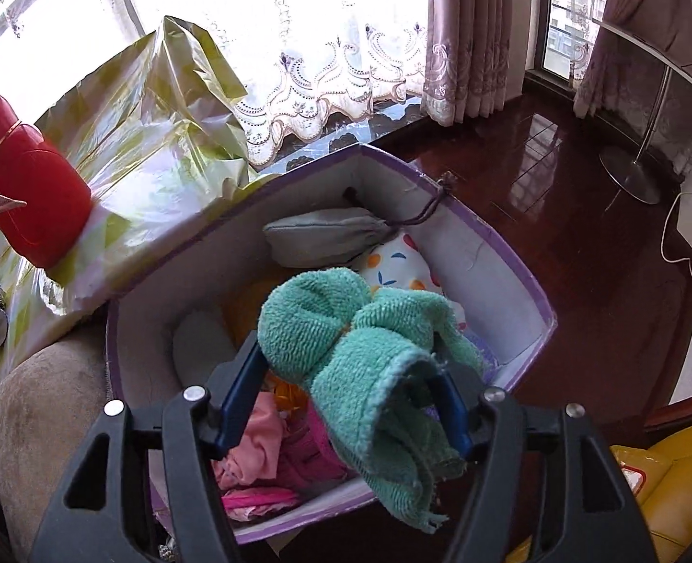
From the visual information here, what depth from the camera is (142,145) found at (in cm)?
32.1

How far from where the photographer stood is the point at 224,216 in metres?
0.24

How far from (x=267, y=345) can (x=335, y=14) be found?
39.47 inches

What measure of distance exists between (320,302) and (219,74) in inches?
19.22

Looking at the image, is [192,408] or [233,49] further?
[233,49]

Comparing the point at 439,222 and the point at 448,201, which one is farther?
the point at 439,222

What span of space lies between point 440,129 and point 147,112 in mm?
1172

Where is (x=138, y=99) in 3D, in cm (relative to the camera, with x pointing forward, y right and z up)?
(37.3, -39.5, 33.4)

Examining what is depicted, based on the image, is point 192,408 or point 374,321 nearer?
point 192,408

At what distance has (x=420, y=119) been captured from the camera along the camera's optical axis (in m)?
1.07

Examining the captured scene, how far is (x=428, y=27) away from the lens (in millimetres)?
726

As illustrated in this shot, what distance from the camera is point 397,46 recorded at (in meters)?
0.85

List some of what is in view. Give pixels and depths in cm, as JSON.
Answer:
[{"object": "green towel", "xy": [340, 336], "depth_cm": 9.0}, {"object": "grey pouch", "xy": [331, 235], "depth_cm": 26.6}, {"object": "orange-printed white cloth", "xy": [398, 263], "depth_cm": 25.8}, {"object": "purple-rimmed box", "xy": [507, 259], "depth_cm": 19.4}]

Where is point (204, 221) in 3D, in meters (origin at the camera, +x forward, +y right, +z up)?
(0.221, -0.117, 0.048)

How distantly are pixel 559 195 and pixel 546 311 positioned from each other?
3.541 feet

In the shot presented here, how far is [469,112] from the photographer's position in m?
1.02

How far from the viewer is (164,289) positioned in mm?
260

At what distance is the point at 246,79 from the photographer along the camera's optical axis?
69.9 centimetres
